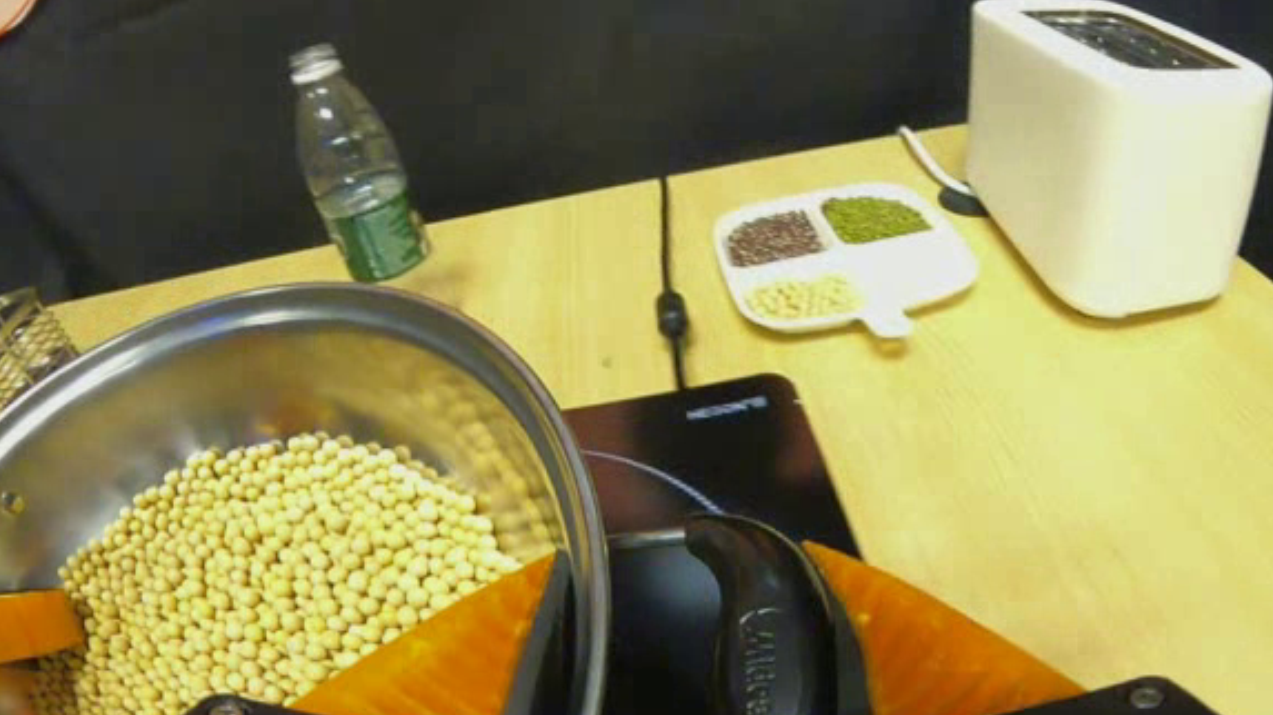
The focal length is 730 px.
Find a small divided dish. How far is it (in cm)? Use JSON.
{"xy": [812, 280], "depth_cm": 42.7}
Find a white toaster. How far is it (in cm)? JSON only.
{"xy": [1118, 114], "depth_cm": 29.0}
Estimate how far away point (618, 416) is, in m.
0.308
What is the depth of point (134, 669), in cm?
16.1
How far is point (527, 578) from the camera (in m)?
0.134
